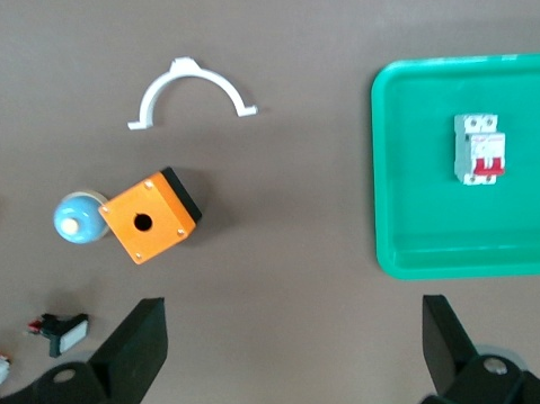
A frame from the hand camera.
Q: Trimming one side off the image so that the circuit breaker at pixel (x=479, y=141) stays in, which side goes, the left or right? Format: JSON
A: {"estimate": "left"}
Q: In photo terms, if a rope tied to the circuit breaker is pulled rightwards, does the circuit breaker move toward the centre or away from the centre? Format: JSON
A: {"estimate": "away from the centre"}
